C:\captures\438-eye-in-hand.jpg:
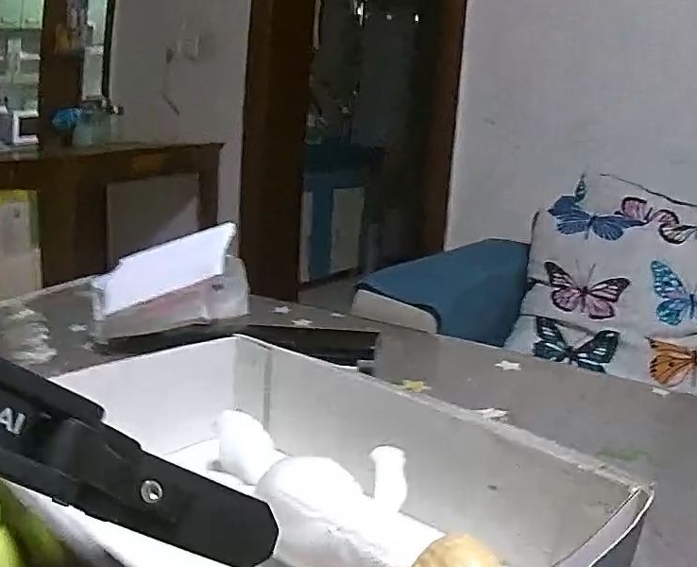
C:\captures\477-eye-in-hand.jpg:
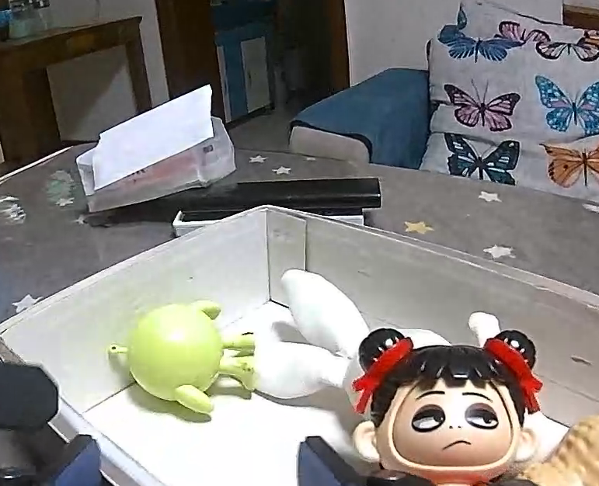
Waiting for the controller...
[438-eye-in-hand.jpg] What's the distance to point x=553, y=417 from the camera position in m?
Roughly 0.52 metres.
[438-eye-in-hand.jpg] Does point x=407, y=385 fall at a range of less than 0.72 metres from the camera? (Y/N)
Y.
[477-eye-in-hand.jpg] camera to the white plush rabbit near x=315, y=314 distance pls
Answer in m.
Roughly 0.30 metres.
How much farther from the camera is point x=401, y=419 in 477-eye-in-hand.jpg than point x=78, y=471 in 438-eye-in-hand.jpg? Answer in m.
0.06 metres.
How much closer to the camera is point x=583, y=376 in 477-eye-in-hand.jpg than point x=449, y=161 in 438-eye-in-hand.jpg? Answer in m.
2.05 metres.
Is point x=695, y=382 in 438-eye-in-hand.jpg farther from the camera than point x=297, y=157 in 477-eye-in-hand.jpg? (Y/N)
Y.
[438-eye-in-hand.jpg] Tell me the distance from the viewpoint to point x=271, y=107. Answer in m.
Roughly 2.74 metres.
